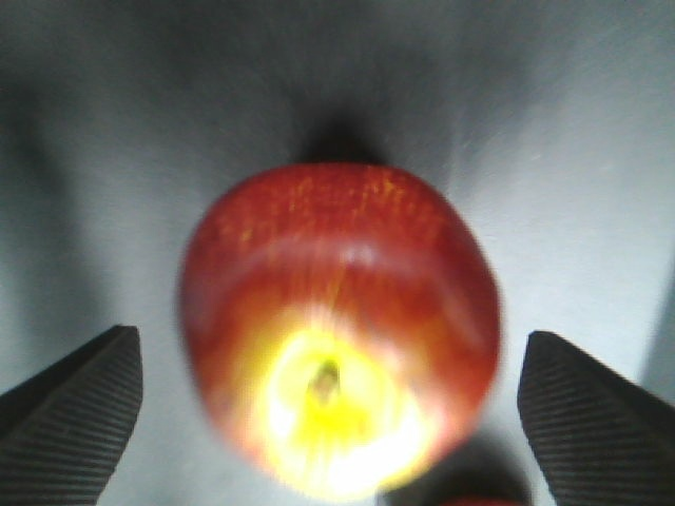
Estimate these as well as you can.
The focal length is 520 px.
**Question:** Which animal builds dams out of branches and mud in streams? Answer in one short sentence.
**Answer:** Beavers build dams out of branches and mud.

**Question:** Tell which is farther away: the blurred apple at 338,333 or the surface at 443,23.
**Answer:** the surface at 443,23

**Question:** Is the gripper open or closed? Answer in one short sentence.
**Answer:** The gripper is open.

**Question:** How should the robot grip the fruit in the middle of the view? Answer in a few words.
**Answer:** Gently, to avoid bruising it.

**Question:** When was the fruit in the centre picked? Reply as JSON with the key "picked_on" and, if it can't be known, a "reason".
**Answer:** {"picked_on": null, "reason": "The photo can't show when the fruit was picked."}

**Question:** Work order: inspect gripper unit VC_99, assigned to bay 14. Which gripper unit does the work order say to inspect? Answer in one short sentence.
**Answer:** The work order says to inspect gripper unit VC_99.

